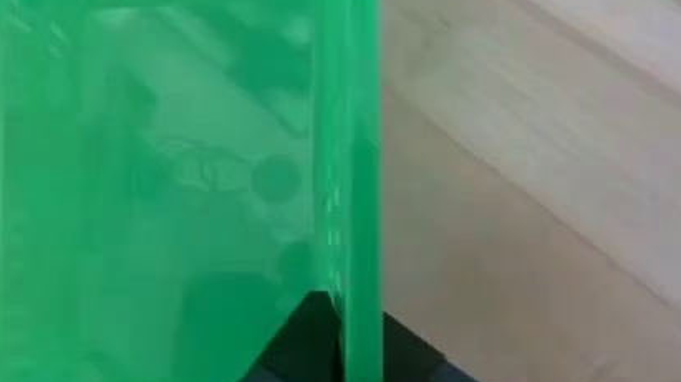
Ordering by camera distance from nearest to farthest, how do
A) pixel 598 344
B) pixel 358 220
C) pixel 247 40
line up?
pixel 358 220, pixel 598 344, pixel 247 40

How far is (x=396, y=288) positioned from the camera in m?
0.117

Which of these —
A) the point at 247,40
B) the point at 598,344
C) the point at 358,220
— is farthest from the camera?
the point at 247,40

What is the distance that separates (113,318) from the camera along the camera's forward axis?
5.67 inches

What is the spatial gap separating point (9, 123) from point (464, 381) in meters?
0.161

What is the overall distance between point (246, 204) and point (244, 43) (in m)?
0.043

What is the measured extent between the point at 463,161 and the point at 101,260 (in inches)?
4.08

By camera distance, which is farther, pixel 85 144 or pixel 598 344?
pixel 85 144

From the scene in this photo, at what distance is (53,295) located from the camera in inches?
5.91

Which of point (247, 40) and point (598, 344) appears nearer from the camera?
point (598, 344)

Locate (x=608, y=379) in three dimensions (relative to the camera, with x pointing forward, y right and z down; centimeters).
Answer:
(10.5, 5.1, 3.6)

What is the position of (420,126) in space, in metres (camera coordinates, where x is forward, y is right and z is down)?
(0.119, 0.017, -0.014)

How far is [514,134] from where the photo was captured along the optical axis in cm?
11.4

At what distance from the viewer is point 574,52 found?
0.370 ft

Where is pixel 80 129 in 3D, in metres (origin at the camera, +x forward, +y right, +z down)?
(0.154, -0.079, -0.019)

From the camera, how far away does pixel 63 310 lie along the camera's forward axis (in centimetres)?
14.9

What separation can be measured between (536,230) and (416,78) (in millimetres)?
41

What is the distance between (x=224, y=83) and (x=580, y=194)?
91 millimetres

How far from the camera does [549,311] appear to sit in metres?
0.109

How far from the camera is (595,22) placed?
4.42 inches

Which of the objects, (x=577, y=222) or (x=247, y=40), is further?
(x=247, y=40)

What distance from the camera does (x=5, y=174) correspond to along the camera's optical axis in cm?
16.0

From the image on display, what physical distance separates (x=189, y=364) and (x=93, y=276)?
0.040m
